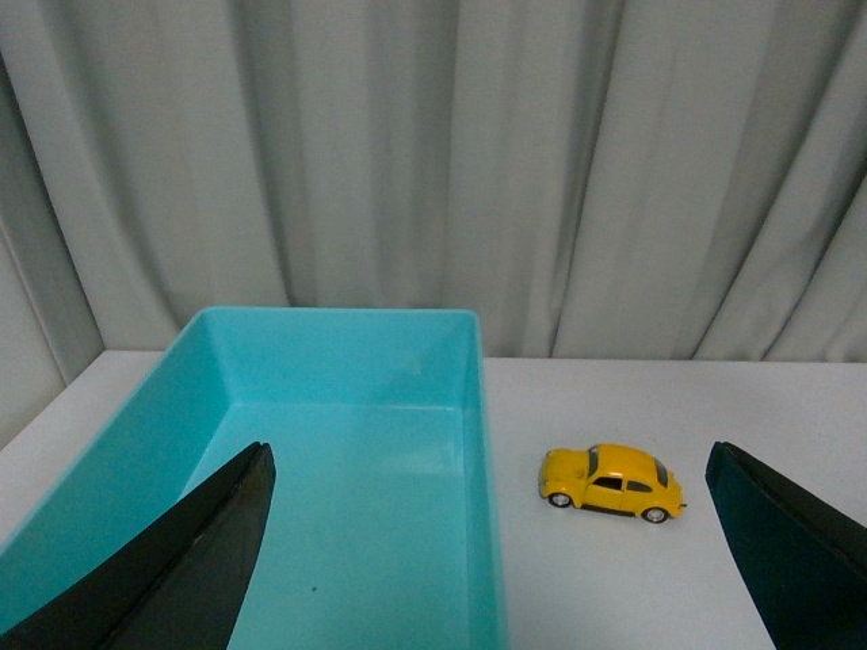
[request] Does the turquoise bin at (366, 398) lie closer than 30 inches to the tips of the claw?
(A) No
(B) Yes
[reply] B
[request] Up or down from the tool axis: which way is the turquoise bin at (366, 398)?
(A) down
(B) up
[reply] A
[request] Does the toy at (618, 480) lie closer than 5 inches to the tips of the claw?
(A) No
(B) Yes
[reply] A
